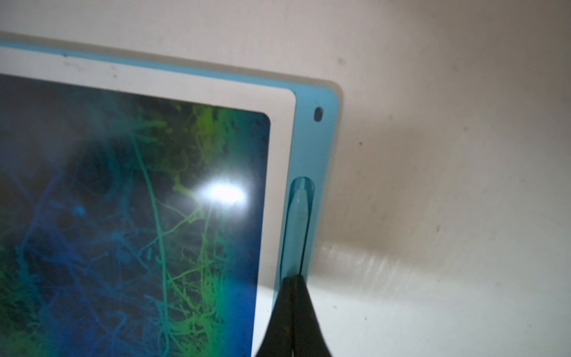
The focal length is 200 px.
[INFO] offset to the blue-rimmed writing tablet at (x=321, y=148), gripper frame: Right: 0.5 inches / up: 2.4 inches / forward: 0.5 inches
